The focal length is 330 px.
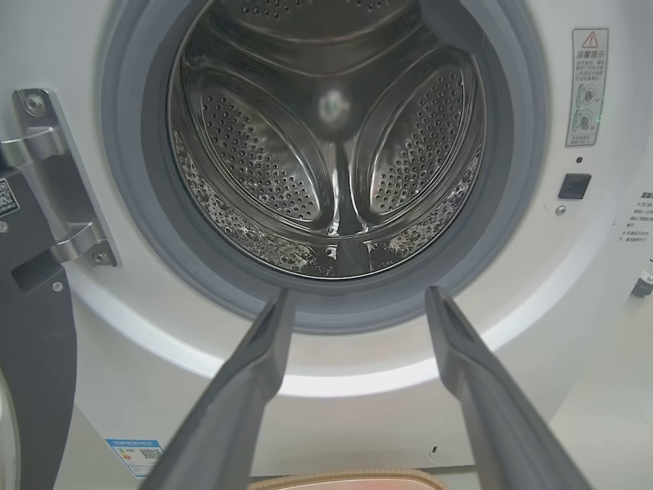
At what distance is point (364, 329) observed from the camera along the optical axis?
363 mm

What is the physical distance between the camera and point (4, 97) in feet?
0.778

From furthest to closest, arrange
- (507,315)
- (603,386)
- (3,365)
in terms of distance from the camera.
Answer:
(603,386) → (507,315) → (3,365)

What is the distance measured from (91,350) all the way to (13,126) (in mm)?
222

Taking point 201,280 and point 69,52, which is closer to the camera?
point 69,52

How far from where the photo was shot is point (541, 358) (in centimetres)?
35.0

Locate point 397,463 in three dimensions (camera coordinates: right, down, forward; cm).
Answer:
(11.2, 34.5, 49.7)

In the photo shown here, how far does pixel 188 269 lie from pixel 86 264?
0.087 metres

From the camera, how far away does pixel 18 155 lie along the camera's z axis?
244 mm

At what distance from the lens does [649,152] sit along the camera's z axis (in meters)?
0.230

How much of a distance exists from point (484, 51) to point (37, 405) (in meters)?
0.411

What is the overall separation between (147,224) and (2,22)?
0.520 feet

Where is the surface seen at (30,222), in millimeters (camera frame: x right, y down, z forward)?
(-206, -16, 243)

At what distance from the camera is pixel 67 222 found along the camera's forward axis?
11.22 inches

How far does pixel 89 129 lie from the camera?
26.5 cm

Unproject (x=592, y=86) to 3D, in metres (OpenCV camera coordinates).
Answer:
(0.193, -0.117, 0.226)

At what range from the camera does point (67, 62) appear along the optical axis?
0.239m

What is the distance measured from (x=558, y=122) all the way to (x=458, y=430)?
408 mm

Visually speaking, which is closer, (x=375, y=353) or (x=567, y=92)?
(x=567, y=92)

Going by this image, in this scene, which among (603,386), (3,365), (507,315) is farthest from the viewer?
(603,386)

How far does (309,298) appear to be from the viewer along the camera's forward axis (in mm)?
344

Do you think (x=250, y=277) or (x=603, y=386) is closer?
(x=250, y=277)

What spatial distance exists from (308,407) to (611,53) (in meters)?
0.450
